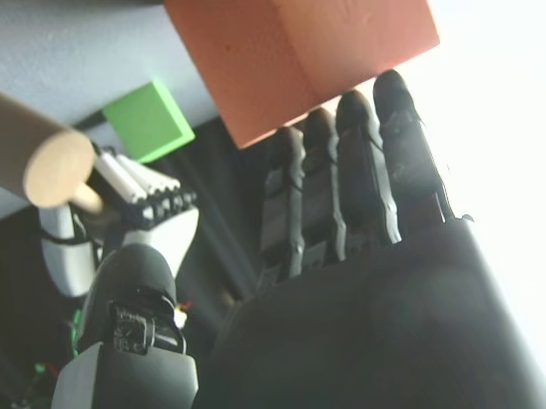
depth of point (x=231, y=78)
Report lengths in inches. Roughly 7.5in.
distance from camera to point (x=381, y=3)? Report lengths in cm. That's 15.9cm.
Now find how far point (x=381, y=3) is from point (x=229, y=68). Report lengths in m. Looks like 0.085m.
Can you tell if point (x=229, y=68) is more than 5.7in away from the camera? yes
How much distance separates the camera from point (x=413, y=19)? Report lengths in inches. Estimated at 6.5in.
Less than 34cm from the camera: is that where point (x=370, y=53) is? yes
